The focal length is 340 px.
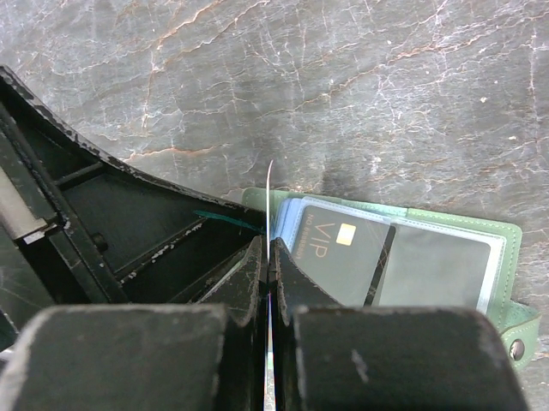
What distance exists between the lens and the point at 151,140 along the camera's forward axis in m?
0.250

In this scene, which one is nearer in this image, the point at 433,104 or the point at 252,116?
the point at 433,104

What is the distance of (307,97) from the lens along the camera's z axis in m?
0.215

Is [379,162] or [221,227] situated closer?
[221,227]

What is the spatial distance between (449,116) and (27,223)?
0.202m

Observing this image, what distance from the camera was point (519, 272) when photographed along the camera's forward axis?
0.590 feet

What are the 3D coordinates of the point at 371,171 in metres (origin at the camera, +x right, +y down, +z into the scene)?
(0.059, -0.021, 0.203)

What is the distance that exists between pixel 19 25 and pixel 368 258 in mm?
350

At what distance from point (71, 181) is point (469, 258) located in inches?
7.72

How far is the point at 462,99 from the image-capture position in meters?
0.188

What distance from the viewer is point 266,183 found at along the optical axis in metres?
0.223

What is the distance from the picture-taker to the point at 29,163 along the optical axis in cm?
9.8

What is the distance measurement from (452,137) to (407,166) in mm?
29

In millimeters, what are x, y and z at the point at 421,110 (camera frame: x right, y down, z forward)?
(86, -56, 194)

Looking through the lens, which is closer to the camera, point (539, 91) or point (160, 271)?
point (160, 271)

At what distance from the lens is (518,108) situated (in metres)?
0.180

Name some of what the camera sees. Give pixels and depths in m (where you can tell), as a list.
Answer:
- black VIP card (340, 248): 0.208 m
- thin whitish credit card (268, 207)
- pale-green card holder (508, 244): 0.181 m

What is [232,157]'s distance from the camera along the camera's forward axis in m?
0.231
